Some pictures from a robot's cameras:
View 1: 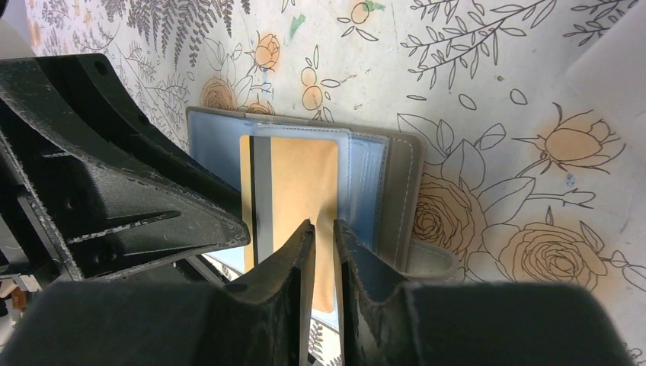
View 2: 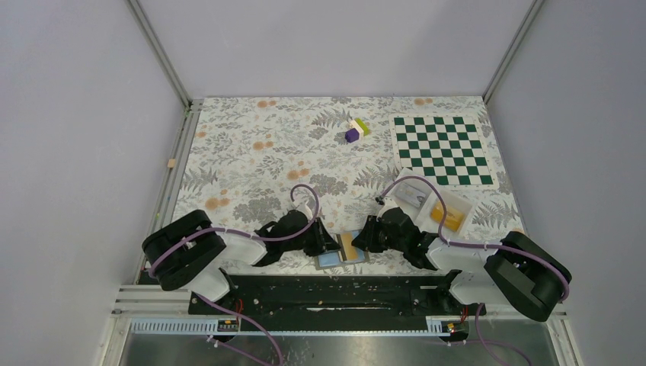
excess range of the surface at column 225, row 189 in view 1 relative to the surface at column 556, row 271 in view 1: 3 inches.
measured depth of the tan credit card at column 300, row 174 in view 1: 6 inches.
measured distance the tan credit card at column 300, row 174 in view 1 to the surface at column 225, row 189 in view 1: 2 inches.
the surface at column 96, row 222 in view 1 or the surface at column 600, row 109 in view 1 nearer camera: The surface at column 600, row 109 in view 1.
